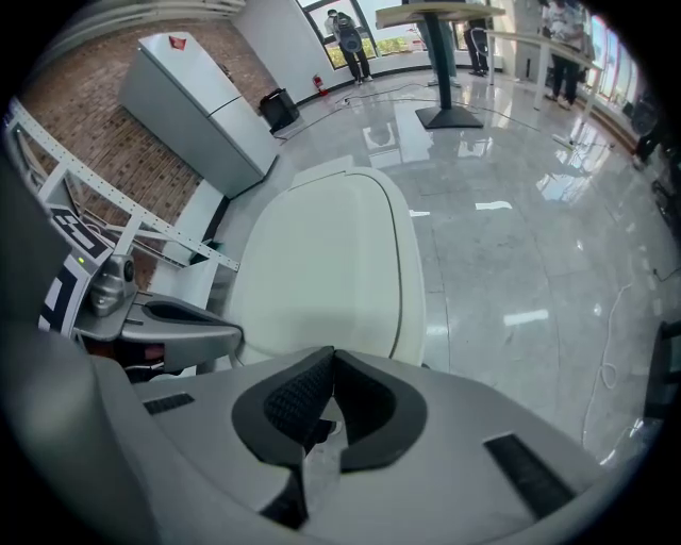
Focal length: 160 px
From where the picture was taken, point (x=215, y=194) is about 48.5 in away.
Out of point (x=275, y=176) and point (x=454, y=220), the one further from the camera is point (x=275, y=176).
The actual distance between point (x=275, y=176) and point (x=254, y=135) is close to 16.2 in.
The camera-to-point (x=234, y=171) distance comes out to 42.3 in.
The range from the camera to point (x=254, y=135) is 39.4 in.
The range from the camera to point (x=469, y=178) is 19.9 in.
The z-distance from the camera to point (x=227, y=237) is 43.0 in.
